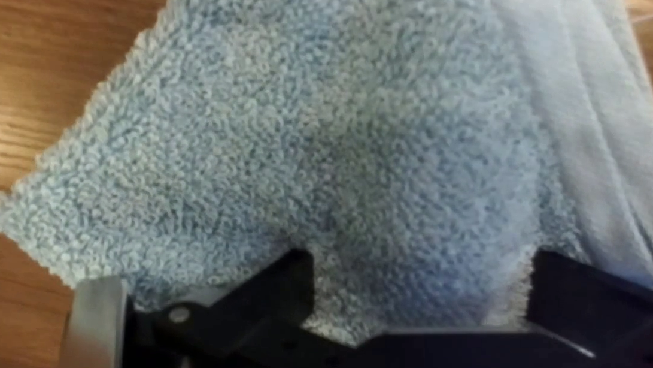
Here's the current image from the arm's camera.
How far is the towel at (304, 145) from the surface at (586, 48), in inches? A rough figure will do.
3
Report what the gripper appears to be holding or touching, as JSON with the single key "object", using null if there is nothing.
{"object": "blue-grey towel"}
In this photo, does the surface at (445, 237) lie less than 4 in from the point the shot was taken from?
No.
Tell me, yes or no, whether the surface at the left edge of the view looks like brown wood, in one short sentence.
Yes, the surface at the left edge looks like brown wood.
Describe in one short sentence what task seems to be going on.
The gripper seems to be handling a towel, perhaps to pick it up or fold it.
